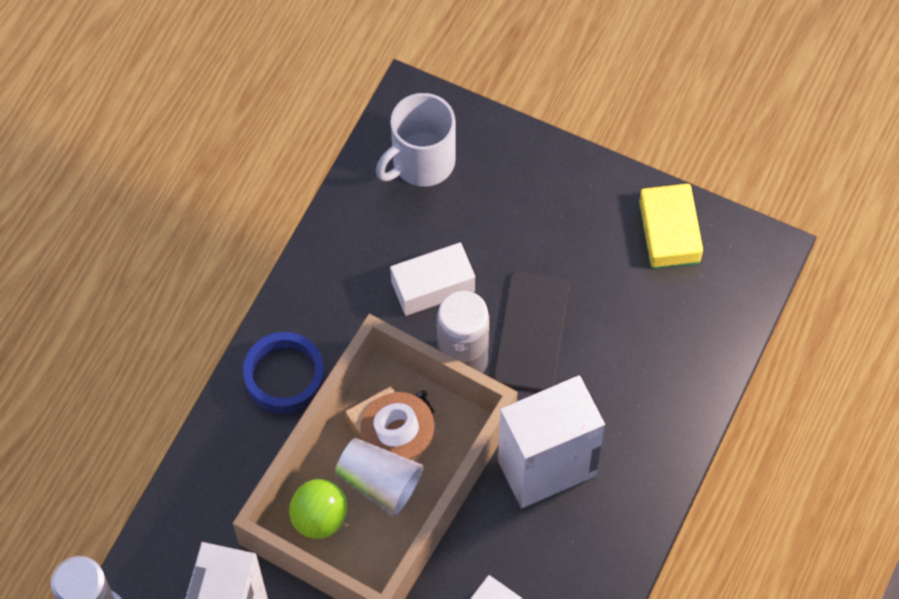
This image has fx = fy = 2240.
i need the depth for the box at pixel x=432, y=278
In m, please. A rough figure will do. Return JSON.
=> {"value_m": 2.7}
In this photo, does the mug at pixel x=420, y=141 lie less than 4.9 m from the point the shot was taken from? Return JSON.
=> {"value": true}
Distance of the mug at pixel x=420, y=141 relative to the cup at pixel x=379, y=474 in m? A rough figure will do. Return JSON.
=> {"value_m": 0.5}
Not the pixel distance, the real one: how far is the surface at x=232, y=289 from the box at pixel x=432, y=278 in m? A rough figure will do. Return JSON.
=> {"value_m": 1.0}
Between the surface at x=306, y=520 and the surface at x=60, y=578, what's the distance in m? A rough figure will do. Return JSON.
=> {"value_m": 0.4}
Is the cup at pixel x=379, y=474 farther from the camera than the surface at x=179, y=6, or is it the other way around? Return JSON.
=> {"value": "surface at x=179, y=6"}
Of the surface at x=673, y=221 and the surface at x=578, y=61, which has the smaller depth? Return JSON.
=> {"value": "surface at x=673, y=221"}
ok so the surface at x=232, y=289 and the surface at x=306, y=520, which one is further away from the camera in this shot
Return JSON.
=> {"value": "surface at x=232, y=289"}
